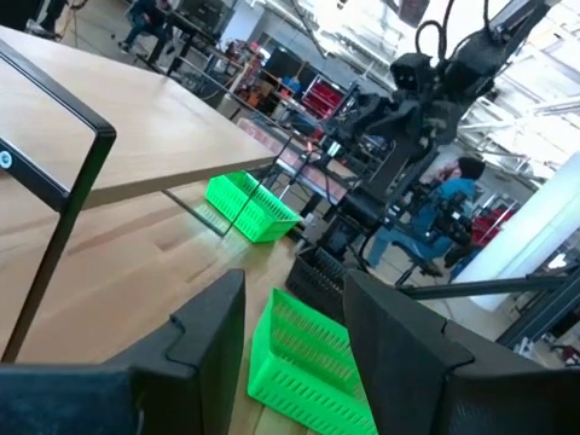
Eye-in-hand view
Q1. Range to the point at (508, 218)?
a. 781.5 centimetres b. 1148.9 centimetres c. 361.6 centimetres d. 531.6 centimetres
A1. c

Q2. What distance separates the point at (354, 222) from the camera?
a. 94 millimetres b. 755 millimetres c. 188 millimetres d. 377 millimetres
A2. b

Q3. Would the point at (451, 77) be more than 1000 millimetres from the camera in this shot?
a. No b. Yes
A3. a

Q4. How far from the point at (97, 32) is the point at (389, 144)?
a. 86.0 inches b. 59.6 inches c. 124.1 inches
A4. c

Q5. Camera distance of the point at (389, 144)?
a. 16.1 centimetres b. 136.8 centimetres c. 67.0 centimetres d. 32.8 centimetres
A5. c

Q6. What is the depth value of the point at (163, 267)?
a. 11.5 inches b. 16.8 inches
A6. b

